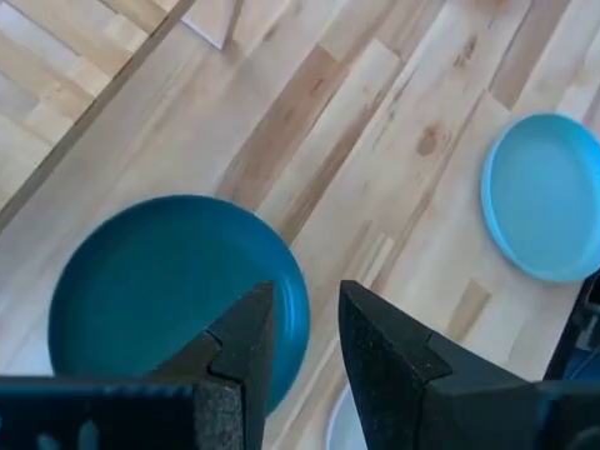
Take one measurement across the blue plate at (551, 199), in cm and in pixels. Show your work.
Physical size: about 18.6 cm
Edge pixels: (514, 125), (589, 274)
Apparent size = sqrt((589 - 514)^2 + (274 - 125)^2) = 167 px
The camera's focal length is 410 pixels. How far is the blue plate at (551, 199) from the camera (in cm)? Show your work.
Depth = focal length * physical size / apparent size = 410 * 18.6 / 167 = 45.7 cm
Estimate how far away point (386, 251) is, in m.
0.400
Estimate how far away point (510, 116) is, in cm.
45.8
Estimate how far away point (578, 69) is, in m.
0.493
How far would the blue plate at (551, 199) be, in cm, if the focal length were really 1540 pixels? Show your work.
Depth = focal length * physical size / apparent size = 1540 * 18.6 / 167 = 171.5 cm
